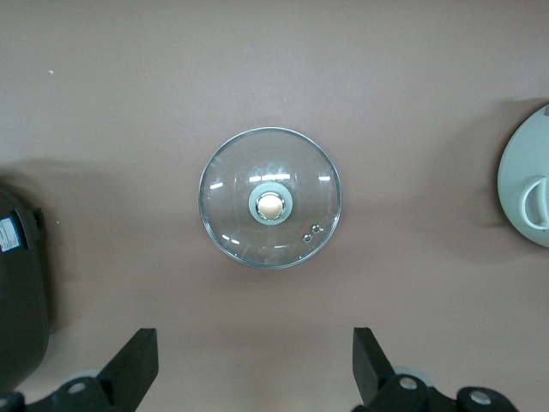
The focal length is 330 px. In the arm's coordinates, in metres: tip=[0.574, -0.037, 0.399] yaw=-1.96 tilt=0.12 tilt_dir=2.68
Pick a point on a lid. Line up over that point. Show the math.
Lid: pixel (269, 201)
Spot straight below the gripper: (272, 199)
Gap right in the image ≈ -0.004 m
Gap up in the image ≈ -0.003 m
Image right, in the arm's axes = (cos(yaw), sin(yaw)) = (cos(-1.96), sin(-1.96)) = (-0.379, -0.925)
Image up, in the arm's axes = (-sin(yaw), cos(yaw)) = (0.925, -0.379)
Move = gap right · image right + gap up · image up = -0.004 · (-0.379, -0.925) + (-0.003) · (0.925, -0.379) = (-0.001, 0.005) m
Goal = tip + move = (0.574, -0.037) + (-0.001, 0.005) = (0.573, -0.032) m
Length of the move = √((-0.001)² + 0.005²) = 0.005 m
Already lined up (within 0.02 m)? 0.005 < 0.02, so yes
